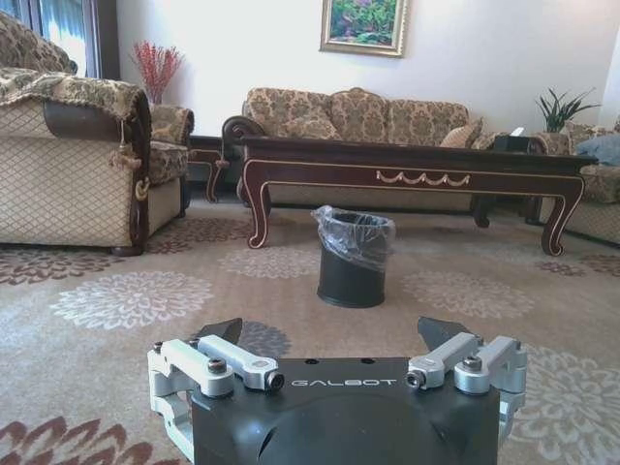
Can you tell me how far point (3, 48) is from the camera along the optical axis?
5.165 feet

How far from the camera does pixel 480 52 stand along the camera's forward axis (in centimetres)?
369.7

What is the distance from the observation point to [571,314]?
122.8 cm

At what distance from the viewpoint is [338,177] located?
1758mm

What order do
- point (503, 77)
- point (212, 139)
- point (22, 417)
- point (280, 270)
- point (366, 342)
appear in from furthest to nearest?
1. point (503, 77)
2. point (212, 139)
3. point (280, 270)
4. point (366, 342)
5. point (22, 417)

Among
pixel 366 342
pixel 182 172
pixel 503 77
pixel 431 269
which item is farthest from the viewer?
pixel 503 77

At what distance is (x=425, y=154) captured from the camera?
1755 millimetres

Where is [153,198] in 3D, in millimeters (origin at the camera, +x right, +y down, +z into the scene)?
(-726, -183, 1739)

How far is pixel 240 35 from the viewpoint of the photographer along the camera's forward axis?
3449 mm

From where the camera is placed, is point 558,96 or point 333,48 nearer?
point 333,48

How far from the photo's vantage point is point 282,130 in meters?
3.025

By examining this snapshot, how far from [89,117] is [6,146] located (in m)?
0.385

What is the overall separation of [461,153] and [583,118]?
3.132 meters

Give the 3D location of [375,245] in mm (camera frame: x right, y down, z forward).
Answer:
(187, 22, 1146)

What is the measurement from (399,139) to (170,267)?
2464 mm

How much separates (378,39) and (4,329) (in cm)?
363.7

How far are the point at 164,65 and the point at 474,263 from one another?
3087mm

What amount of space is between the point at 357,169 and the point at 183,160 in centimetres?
91.7

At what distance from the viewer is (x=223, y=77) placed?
11.558 feet

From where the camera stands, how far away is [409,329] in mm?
1064

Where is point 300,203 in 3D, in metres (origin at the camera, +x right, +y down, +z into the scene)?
(-0.092, -0.262, 2.931)

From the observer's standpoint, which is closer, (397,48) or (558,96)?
(397,48)

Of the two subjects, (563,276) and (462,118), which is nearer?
(563,276)
